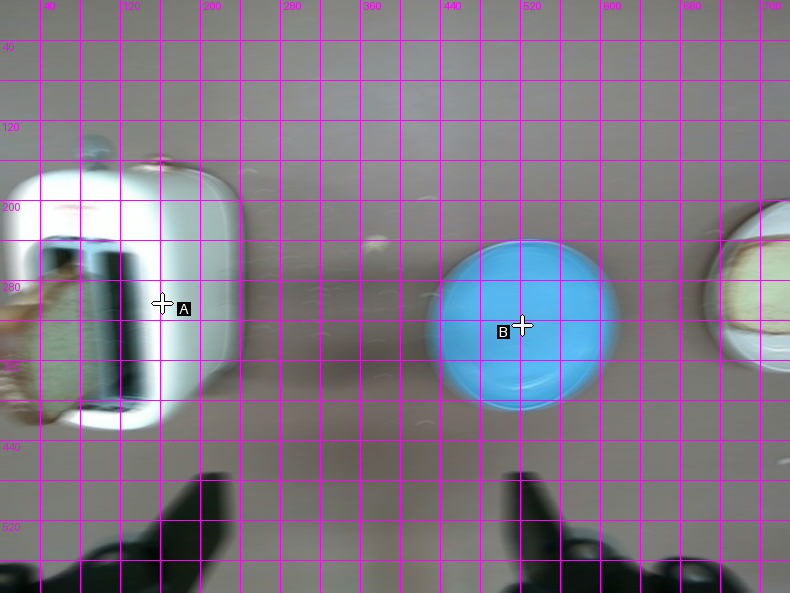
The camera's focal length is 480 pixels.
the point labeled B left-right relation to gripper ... Right.
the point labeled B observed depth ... 54.7 centimeters.
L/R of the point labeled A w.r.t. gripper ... Left.
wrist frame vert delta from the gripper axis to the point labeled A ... Up: 4.1 centimeters.
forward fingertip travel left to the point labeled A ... 22.8 centimeters.
